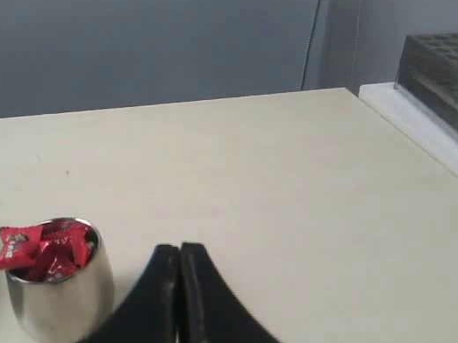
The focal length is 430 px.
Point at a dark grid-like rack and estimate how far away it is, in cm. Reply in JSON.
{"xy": [435, 62], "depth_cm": 56.9}
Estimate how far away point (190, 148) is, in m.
0.57
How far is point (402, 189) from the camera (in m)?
0.48
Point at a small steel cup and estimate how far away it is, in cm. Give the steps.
Position in the image: (65, 300)
Opposite edges: (10, 293), (111, 271)
Size in the image = √((111 - 10)² + (293 - 271)²) = 103 px
Real size ≈ 6.9 cm
Distance from the camera = focal length × real size / size in the image = 430 × 6.9 / 103 = 28.8 cm
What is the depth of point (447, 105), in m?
0.55
